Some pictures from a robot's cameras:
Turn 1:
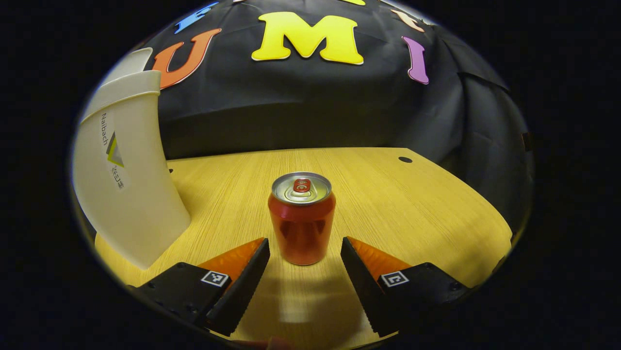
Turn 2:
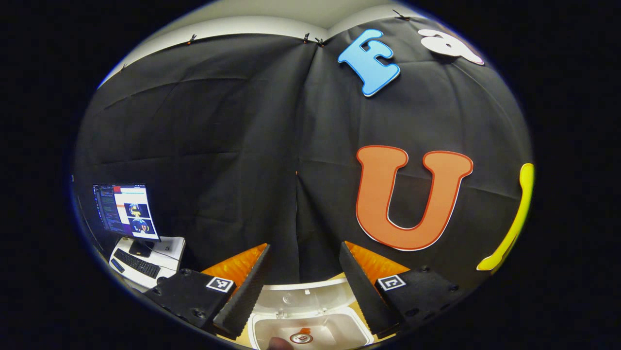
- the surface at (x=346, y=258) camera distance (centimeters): 12.2
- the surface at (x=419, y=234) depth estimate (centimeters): 28.2
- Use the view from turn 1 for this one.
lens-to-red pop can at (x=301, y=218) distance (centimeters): 11.7
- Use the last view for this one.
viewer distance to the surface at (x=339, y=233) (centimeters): 48.9
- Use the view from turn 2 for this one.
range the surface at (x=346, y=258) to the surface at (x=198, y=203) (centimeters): 68.9
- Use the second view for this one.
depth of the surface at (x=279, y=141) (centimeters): 56.7
